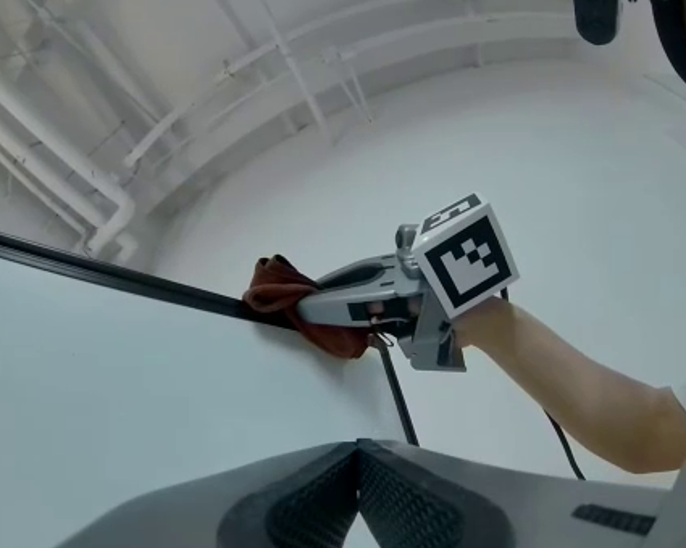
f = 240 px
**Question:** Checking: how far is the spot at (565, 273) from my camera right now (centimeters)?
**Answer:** 49.1 centimeters

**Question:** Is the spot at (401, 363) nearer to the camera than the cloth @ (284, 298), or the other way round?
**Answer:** the cloth @ (284, 298)

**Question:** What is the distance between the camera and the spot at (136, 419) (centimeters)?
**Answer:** 10.9 centimeters

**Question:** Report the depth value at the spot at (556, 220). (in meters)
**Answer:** 0.583 meters

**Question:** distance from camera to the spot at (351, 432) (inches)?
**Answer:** 8.3 inches

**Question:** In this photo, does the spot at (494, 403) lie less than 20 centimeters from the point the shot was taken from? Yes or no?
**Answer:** no

